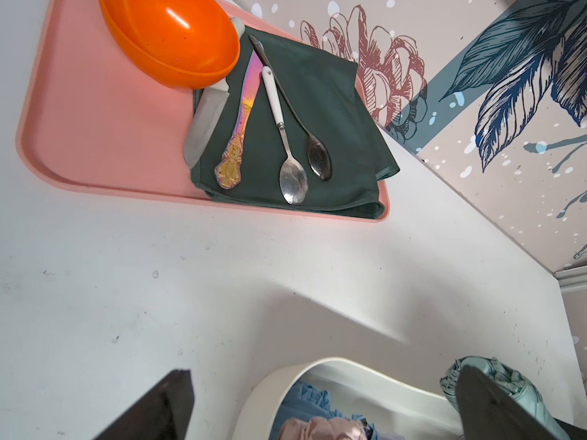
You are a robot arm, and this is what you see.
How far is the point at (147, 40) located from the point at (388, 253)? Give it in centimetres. Around 34.4 cm.
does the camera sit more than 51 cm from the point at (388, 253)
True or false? False.
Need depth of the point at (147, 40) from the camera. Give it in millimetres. Around 278 mm.
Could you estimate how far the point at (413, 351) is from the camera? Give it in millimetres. Around 335 mm.
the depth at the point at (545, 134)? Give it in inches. Around 17.8 in.
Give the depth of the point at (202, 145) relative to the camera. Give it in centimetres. Around 29.0 cm.
